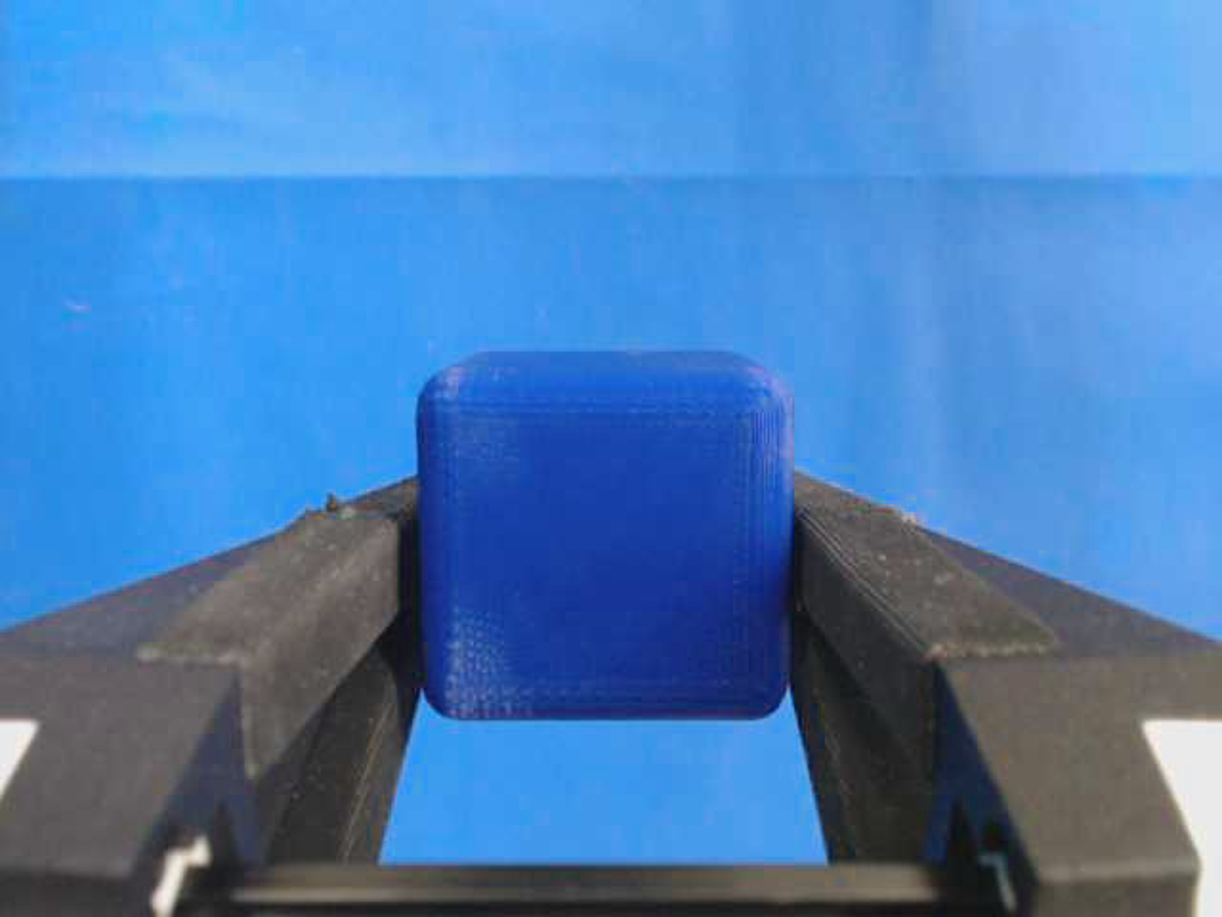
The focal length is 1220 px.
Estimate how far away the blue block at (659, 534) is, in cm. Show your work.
Physical size ~ 4.1 cm
Edges: (419, 534), (793, 534)
Size in pixels = 793 - 419 = 374 px
Depth = focal length * physical size / size in pixels = 1220 * 4.1 / 374 = 13.4 cm
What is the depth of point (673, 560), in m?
0.133
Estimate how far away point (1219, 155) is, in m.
0.356
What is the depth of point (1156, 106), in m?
0.356
